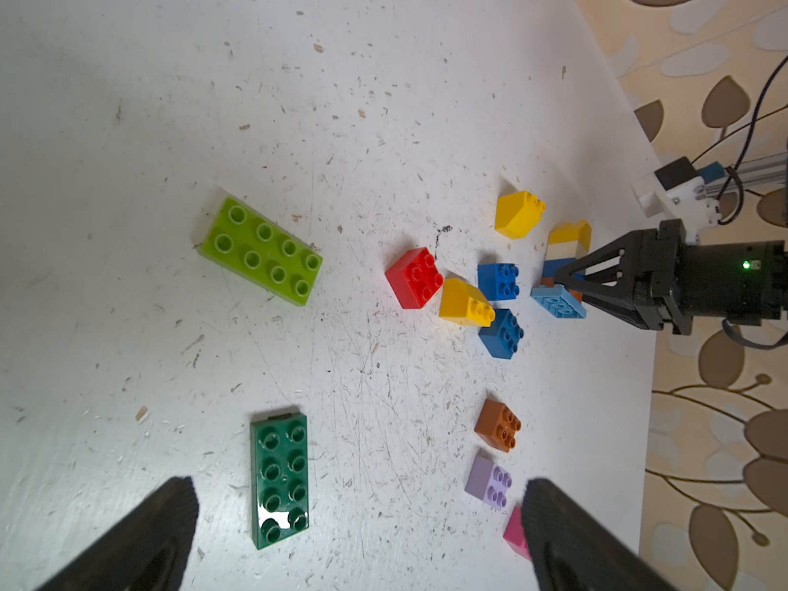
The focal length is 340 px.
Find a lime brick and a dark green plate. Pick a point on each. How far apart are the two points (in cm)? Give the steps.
Lime brick: pixel (261, 250), depth ~ 18.6 cm
Dark green plate: pixel (280, 480), depth ~ 19.2 cm
Offset in the image plane ~ 12.1 cm
Depth offset = 19.2 - 18.6 = 0.6 cm
Distance = sqrt(offset in the image plane**2 + depth offset**2) = sqrt(12.1**2 + 0.6**2) = 12.1 cm
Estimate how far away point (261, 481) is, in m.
0.19
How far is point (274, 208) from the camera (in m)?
0.20
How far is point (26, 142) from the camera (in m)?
0.14
